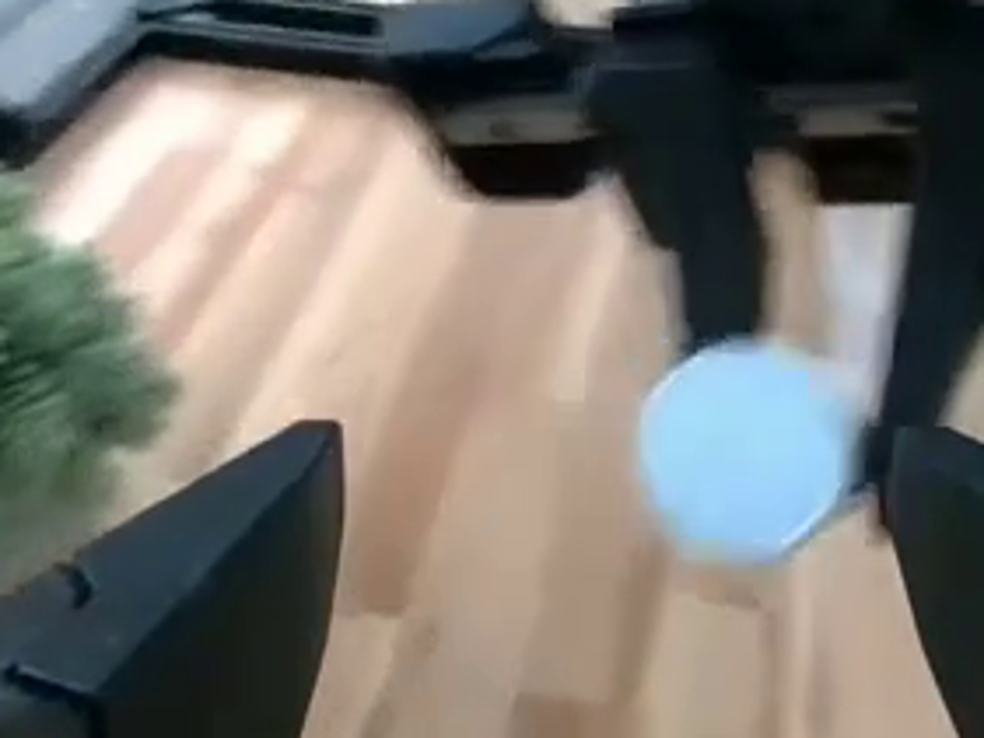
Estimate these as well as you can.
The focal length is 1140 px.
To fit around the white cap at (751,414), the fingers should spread 0.028m.
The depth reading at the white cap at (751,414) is 0.152m.
